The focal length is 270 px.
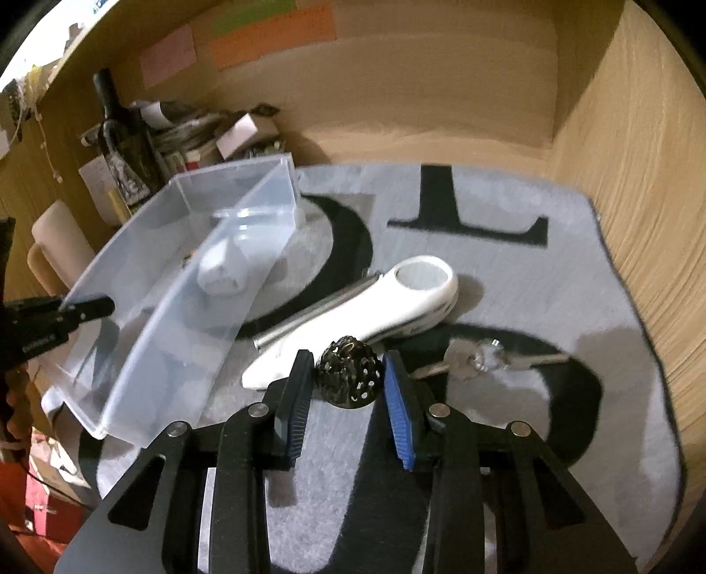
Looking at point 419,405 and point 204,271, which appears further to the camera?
point 204,271

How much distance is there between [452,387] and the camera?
143 mm

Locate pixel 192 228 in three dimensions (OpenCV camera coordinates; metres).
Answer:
(-0.195, -0.082, 0.300)

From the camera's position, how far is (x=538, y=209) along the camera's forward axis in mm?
236

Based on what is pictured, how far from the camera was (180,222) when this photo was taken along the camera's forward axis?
281 millimetres

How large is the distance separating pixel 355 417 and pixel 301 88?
41.9 centimetres

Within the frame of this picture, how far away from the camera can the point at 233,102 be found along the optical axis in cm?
34.2

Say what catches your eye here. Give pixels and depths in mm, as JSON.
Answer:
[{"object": "mat", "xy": [529, 401], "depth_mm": 125}, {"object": "dark perforated metal ball", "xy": [349, 375], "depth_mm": 111}, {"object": "bin", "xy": [177, 283], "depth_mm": 127}, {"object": "metal tube", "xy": [316, 308], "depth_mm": 182}]

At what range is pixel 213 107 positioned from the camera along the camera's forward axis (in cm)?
35.0

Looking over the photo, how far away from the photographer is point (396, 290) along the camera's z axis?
0.16 metres

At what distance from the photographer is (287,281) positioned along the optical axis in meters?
0.22

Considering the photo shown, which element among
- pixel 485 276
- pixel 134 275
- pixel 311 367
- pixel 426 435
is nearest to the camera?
pixel 426 435

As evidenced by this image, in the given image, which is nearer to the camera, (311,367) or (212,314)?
(311,367)

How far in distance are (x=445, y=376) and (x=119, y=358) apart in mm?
274

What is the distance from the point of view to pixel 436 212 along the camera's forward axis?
259 mm

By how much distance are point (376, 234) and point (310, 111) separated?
0.836 ft

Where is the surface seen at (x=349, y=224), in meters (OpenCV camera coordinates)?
(0.004, -0.067, 0.263)

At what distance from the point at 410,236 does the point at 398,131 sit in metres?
0.21
